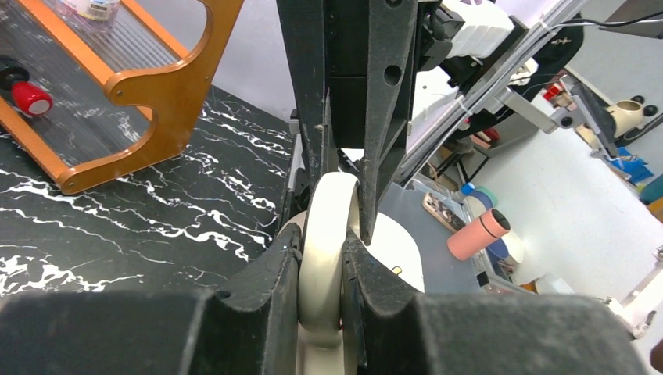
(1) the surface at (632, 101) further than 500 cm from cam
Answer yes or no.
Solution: no
